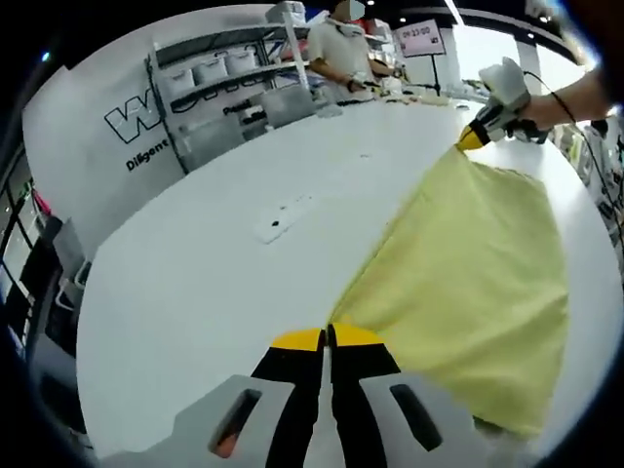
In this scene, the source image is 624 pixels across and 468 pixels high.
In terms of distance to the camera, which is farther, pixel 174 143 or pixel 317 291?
pixel 174 143

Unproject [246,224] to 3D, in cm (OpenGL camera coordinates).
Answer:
(-10.0, 1.2, -27.9)

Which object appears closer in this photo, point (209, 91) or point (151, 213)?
point (151, 213)

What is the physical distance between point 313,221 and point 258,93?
2.790m

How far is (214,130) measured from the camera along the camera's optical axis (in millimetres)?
1392

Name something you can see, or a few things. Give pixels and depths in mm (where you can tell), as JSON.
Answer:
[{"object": "person", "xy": [346, 54]}, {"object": "white table", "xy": [214, 263], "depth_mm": 230}, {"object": "pale yellow garment", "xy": [468, 283], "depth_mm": 134}, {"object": "dark logo", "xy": [136, 117]}]

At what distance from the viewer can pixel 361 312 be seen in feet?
0.461

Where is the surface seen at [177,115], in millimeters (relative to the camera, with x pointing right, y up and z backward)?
(-1520, 1287, -1602)

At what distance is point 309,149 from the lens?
473mm

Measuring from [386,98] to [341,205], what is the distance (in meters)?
1.289

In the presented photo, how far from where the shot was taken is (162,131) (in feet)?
5.090

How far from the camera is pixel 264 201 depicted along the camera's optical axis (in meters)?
0.318

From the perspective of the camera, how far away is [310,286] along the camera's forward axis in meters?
0.181

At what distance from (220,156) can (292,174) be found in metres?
0.484

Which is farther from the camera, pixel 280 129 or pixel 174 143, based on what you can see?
pixel 174 143

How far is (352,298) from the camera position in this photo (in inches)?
6.05

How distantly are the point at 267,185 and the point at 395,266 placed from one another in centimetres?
27.6

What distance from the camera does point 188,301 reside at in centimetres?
19.1
